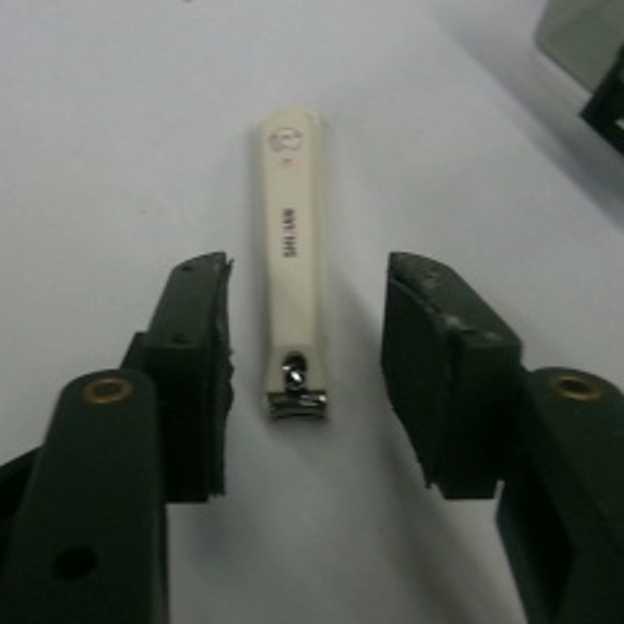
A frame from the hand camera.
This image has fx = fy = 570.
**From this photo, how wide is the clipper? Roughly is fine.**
11 millimetres.

